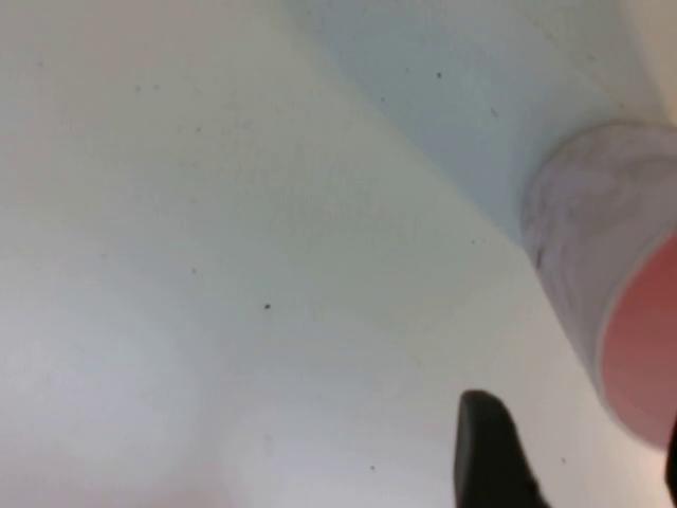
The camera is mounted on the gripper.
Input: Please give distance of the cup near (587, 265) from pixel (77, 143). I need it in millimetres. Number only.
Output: 146
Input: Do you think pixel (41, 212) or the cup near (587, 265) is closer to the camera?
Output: cup near (587, 265)
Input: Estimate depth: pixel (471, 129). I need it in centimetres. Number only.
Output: 19.6
